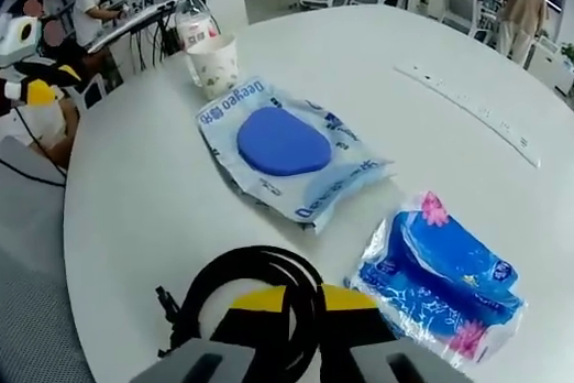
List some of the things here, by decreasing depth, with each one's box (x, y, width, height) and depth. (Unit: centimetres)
1. paper cup: [186, 35, 53, 65], 23.9 cm
2. blue oval object: [236, 107, 96, 69], 22.3 cm
3. light blue plastic package: [197, 77, 193, 155], 17.5 cm
4. light blue plastic package: [345, 193, 180, 176], 12.6 cm

